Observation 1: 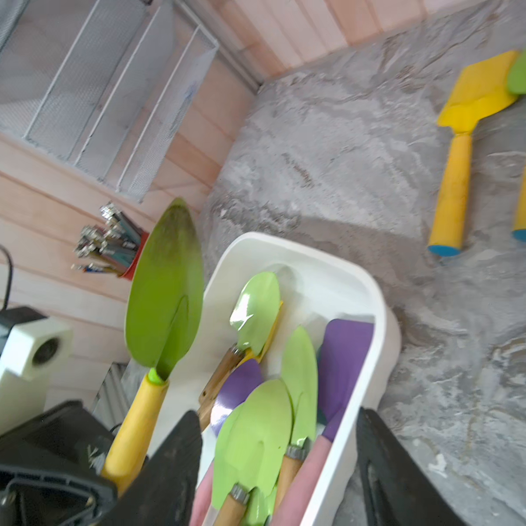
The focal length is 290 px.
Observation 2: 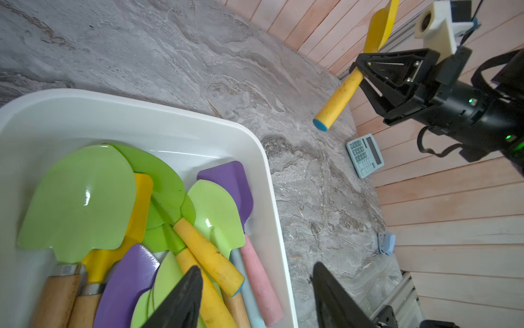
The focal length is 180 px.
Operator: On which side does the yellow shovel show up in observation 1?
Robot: right
